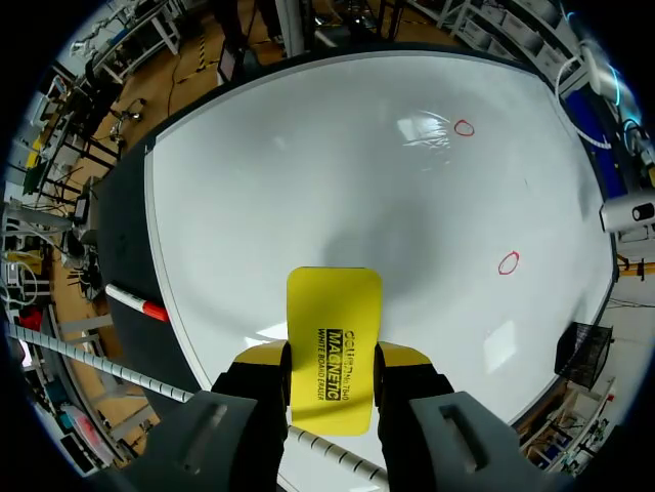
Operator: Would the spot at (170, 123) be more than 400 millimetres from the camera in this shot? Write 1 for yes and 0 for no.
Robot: 0
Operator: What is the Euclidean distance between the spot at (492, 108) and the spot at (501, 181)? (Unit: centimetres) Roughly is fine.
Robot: ~13 centimetres.
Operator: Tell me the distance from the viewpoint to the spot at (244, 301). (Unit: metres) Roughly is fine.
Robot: ~0.18 metres.
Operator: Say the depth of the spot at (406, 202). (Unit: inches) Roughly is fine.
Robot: ~7 inches.
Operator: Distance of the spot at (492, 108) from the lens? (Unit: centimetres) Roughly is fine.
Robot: ~19 centimetres.
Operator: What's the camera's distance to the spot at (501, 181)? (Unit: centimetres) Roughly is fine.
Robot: ~18 centimetres.
